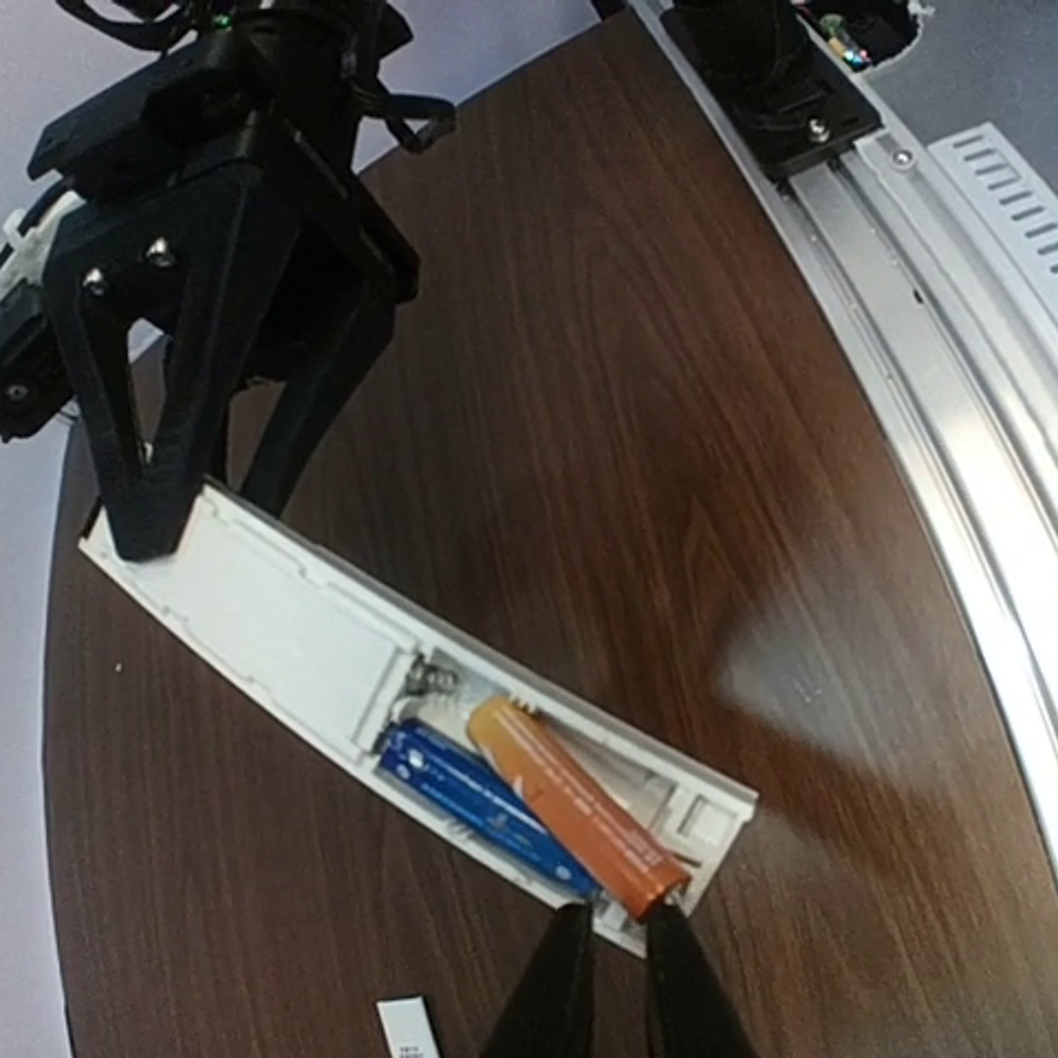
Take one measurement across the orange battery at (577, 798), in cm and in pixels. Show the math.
Actual size ≈ 1.0 cm
Edges: (548, 828), (597, 780)
Apparent size = √((597 − 548)² + (828 − 780)²) = 69 px
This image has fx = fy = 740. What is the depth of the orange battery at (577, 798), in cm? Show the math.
Distance from the camera = focal length × actual size / apparent size = 740 × 1.0 / 69 = 10.7 cm
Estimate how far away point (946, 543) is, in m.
0.262
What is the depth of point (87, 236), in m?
0.128
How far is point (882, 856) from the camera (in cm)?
24.0
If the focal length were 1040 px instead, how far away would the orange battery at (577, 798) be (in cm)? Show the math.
Distance from the camera = focal length × actual size / apparent size = 1040 × 1.0 / 69 = 15.1 cm
